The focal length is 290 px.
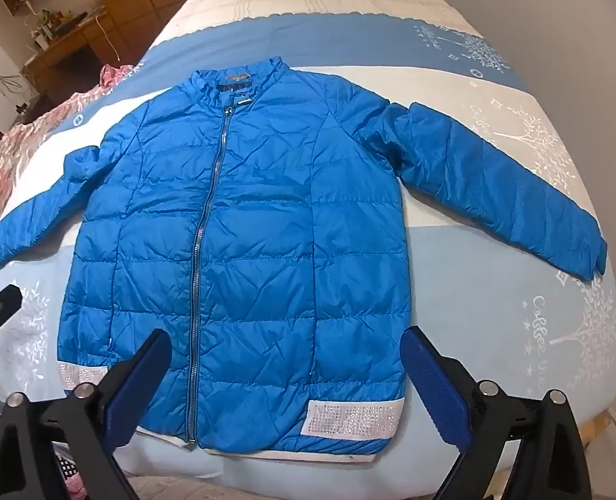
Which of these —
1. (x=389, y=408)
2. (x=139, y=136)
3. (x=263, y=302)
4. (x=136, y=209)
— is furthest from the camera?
(x=139, y=136)

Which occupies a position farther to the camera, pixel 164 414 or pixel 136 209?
pixel 136 209

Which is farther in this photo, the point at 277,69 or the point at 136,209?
the point at 277,69

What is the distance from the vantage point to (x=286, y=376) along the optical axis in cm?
25.7

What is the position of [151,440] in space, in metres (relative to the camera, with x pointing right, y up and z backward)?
(-0.181, -0.230, -0.245)

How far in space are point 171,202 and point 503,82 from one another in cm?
71.7

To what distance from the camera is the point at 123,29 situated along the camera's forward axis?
1.319 meters

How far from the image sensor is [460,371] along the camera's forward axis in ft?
0.256

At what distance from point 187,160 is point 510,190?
1.534ft

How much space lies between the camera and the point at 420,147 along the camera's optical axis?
1.074ft

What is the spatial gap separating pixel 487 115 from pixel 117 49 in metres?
2.528

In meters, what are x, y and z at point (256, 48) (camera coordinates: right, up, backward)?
(-0.103, 0.437, -0.494)

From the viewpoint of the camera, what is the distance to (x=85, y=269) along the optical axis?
0.305m

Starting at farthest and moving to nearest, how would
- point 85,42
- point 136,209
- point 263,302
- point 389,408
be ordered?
point 85,42 → point 136,209 → point 263,302 → point 389,408

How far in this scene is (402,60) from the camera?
461 mm

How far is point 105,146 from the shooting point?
0.380 meters

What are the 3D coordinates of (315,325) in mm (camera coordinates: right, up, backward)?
(8, -74, -272)

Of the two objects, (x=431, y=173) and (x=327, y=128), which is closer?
(x=431, y=173)

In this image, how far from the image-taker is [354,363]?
0.832 ft

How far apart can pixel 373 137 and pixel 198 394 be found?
362mm

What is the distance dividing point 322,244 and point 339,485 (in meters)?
0.269

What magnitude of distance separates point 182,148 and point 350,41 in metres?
0.430

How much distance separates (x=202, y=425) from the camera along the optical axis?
0.792ft
